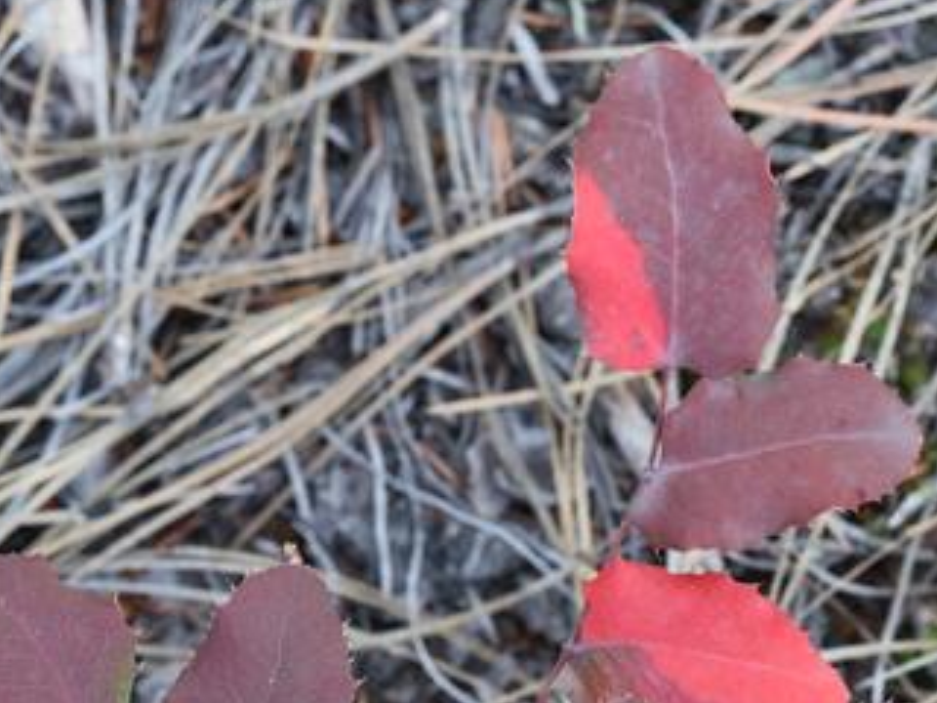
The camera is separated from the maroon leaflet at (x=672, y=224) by 35.7 centimeters.
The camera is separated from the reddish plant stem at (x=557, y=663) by 37.1 centimeters.
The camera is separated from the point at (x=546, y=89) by 44.8 centimeters.
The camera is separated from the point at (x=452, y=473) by 44.8 centimeters.
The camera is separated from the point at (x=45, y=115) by 45.4 centimeters.
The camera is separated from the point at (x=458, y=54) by 44.2 centimeters.
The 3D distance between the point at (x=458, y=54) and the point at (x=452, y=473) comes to 6.8 centimeters.
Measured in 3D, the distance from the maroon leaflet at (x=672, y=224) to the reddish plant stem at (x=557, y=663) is 6.1 centimeters.
